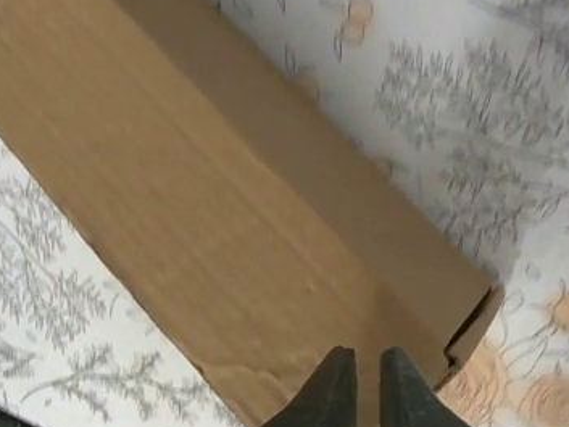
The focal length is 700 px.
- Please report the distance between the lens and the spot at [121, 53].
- ~0.20 m
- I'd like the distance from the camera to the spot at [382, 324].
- ~0.17 m
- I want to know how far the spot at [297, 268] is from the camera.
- ~0.18 m
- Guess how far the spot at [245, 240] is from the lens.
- ~0.18 m
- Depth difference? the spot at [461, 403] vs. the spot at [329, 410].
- ~0.16 m
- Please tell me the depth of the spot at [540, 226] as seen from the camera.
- ~0.25 m
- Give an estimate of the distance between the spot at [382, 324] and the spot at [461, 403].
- ~0.12 m
